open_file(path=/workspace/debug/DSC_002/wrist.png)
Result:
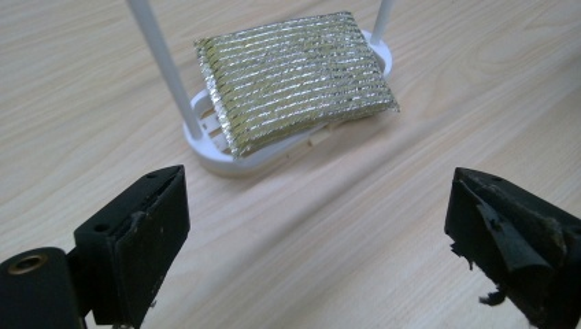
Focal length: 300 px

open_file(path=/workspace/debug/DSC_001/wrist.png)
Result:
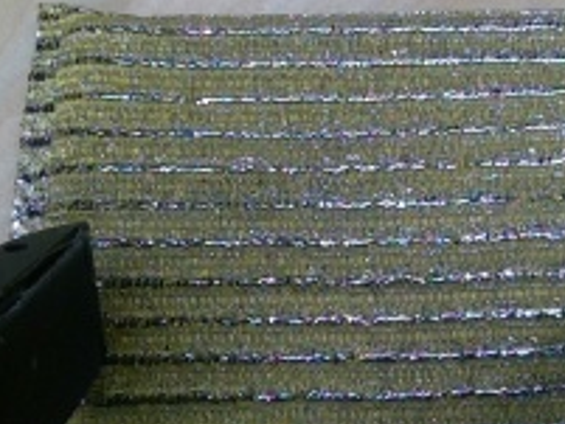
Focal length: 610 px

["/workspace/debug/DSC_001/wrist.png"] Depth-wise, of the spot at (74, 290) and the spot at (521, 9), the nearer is the spot at (74, 290).
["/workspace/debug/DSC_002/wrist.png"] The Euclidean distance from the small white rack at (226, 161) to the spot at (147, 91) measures 11 cm.
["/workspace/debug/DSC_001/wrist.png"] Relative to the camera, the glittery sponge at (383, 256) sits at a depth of 11 cm.
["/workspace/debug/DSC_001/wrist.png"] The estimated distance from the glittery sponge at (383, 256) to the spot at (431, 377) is 2 cm.
